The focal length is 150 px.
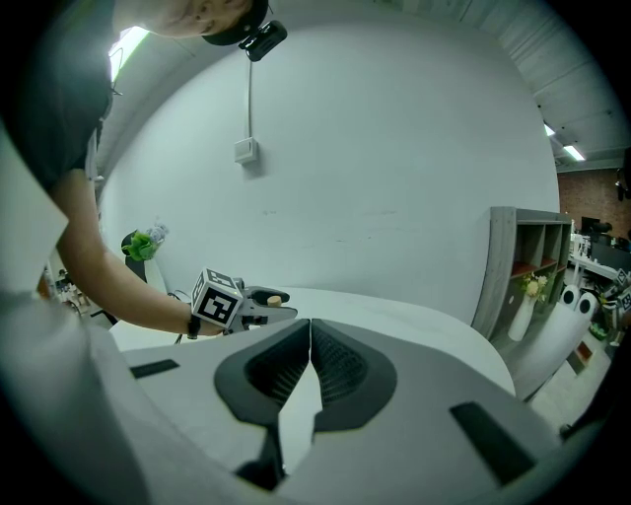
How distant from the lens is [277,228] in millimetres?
568

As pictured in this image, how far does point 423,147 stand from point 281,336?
0.681 meters

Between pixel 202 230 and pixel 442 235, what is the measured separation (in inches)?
41.62

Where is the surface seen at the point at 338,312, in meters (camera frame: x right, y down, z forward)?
(0.068, 0.184, 0.421)

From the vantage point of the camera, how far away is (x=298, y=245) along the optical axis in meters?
0.567

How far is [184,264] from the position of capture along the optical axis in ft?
2.338

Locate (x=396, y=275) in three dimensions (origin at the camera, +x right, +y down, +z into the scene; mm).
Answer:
(308, 97, 524)

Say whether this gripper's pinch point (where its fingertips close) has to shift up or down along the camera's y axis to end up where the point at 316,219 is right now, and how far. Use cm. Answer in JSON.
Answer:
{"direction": "up", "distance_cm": 16.5}

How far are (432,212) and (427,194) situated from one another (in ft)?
0.220

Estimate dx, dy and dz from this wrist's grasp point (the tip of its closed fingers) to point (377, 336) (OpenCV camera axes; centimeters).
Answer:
(4.4, -0.1, -2.8)

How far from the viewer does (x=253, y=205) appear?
566mm

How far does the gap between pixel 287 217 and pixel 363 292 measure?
413mm

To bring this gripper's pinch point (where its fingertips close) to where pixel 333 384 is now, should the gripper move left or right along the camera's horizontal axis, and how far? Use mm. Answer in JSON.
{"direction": "right", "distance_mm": 18}

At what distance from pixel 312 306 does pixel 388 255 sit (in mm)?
327

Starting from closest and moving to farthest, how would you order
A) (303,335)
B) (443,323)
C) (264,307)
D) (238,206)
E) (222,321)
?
1. (303,335)
2. (222,321)
3. (264,307)
4. (443,323)
5. (238,206)

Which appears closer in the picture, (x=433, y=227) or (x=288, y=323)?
(x=288, y=323)

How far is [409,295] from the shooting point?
53.0 cm

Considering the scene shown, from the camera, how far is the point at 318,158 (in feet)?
1.603

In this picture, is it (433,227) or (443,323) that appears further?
(433,227)

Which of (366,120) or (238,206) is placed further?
(238,206)

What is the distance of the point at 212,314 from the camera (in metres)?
0.199

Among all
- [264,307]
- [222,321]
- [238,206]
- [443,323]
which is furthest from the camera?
[238,206]

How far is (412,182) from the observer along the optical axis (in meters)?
0.449

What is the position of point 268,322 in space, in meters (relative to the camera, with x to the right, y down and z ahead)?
(-0.092, 0.140, 0.268)

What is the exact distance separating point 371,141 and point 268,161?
390 millimetres

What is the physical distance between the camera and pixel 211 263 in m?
0.667

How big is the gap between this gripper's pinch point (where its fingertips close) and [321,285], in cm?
48.5
